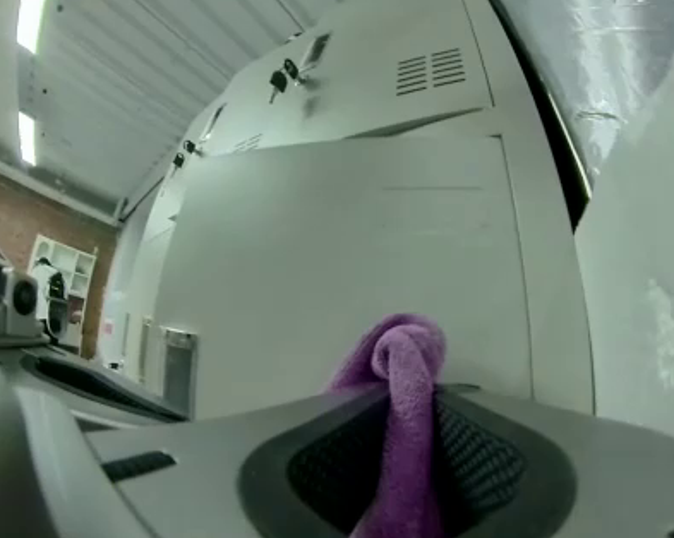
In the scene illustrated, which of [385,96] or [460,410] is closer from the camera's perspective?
[460,410]

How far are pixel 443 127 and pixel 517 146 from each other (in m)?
0.062

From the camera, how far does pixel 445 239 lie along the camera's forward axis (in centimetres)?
13.9

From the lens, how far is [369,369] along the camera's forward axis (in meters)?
0.120

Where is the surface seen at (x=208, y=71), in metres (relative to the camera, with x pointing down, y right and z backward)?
(-1.395, -1.023, -1.614)

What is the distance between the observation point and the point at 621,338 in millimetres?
56

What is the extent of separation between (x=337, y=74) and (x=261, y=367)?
1.029 ft

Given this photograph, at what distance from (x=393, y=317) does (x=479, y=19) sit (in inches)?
12.70

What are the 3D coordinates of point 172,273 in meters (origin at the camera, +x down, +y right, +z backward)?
(0.004, -0.129, -0.198)

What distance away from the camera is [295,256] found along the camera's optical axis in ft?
0.544

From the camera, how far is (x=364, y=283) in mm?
147

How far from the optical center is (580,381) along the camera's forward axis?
0.280ft

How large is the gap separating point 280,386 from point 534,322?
14.5cm

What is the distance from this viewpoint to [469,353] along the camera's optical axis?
0.390 ft

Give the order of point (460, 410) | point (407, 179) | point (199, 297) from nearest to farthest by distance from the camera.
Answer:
point (460, 410), point (407, 179), point (199, 297)

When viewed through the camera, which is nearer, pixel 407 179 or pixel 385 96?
pixel 407 179

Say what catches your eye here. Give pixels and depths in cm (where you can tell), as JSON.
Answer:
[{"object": "cloth", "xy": [403, 490]}, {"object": "door", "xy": [376, 251], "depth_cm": 15.0}]

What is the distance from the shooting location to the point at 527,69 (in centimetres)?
14.0
